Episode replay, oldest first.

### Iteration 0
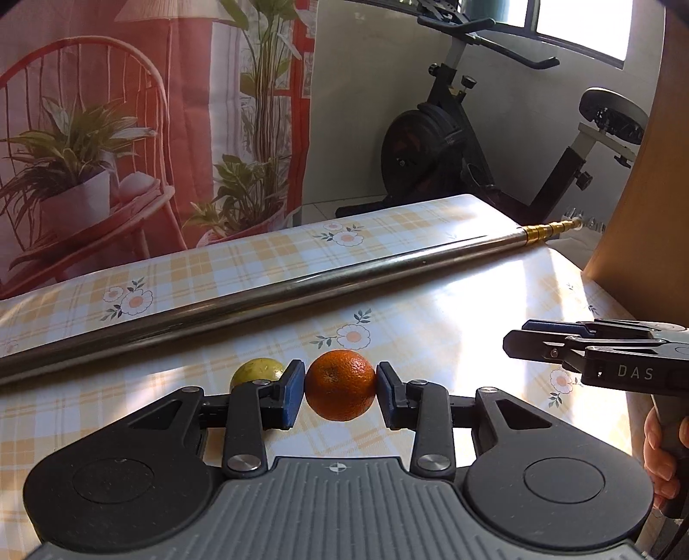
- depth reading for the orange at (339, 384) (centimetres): 13.4
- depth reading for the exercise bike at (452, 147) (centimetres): 99.7

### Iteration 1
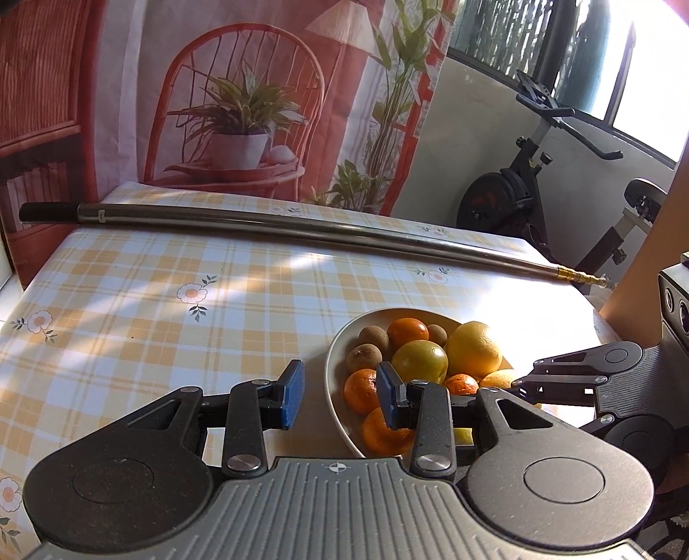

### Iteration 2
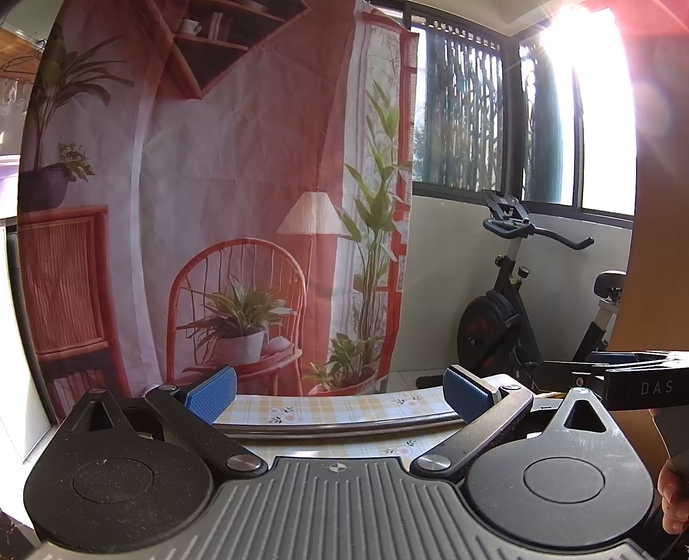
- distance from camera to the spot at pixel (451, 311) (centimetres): 171.7
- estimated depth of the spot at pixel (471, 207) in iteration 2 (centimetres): 161.6
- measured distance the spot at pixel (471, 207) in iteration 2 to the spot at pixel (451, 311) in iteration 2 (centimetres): 58.5
